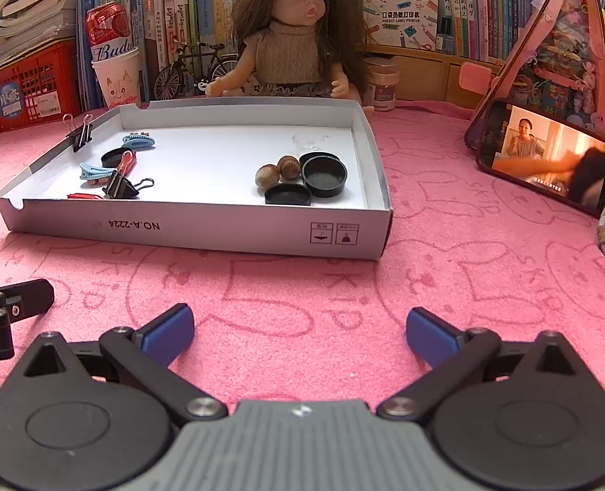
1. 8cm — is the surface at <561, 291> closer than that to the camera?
no
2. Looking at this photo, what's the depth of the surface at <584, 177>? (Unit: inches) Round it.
Roughly 10in.
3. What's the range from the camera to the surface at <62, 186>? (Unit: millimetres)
Somewhere near 255mm.
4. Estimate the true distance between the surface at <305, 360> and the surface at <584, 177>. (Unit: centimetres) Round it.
approx 32cm
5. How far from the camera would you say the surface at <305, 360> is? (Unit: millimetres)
It's about 145mm away.
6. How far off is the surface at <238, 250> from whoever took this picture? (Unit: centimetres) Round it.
19cm or so.
